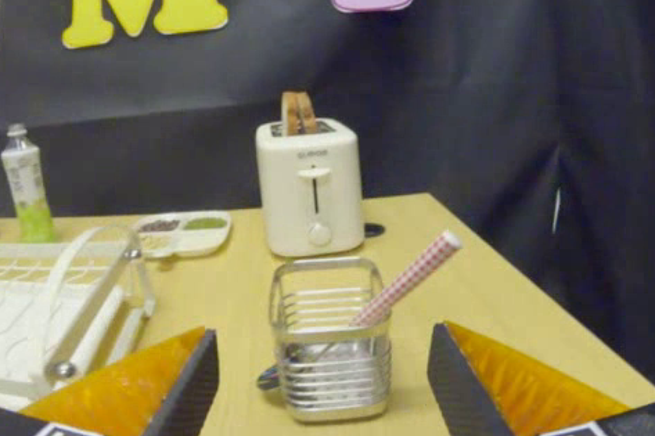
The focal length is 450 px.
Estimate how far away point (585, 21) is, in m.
0.73
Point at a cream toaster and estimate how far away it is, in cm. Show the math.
Location: (312, 193)
Endpoints: (260, 191), (360, 183)
Apparent size = sqrt((360 - 260)^2 + (191 - 183)^2) = 100 px
Actual size: about 11.7 cm
Distance = focal length * actual size / apparent size = 450 * 11.7 / 100 = 52.6 cm
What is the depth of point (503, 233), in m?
0.92
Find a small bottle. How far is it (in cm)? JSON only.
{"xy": [22, 168], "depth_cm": 53.9}
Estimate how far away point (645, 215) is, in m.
0.61
